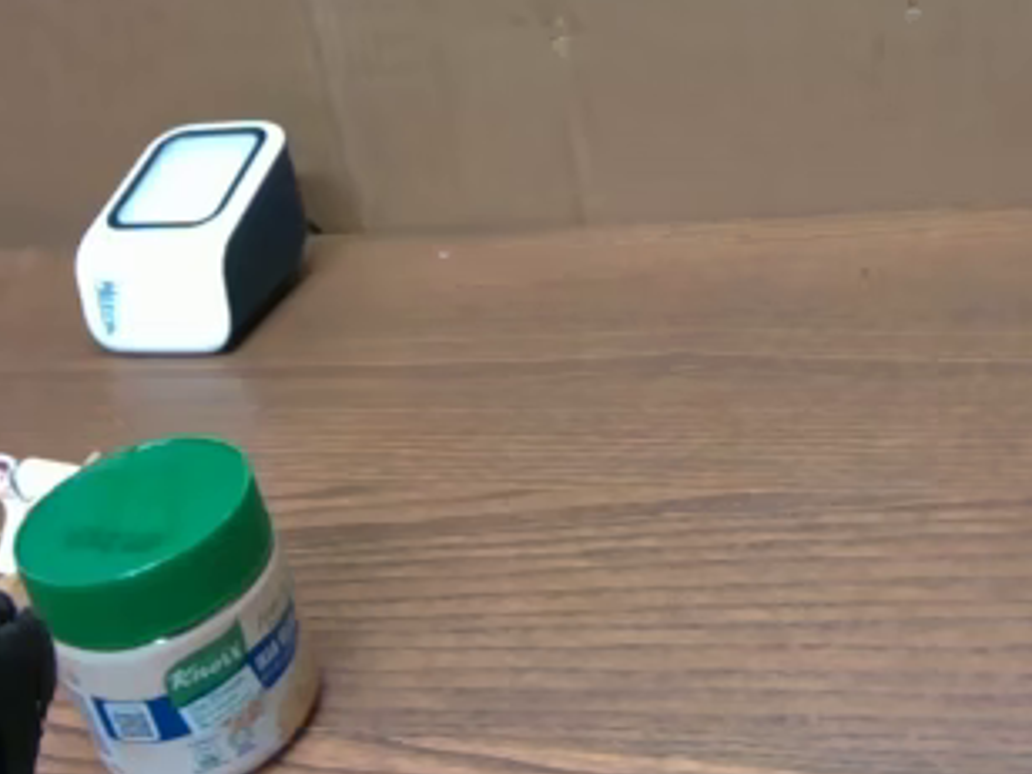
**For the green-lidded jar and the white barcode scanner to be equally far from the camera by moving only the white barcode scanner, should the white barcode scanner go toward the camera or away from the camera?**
toward the camera

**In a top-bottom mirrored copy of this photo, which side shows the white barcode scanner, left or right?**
left

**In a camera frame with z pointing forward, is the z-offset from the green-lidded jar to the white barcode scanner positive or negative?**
positive

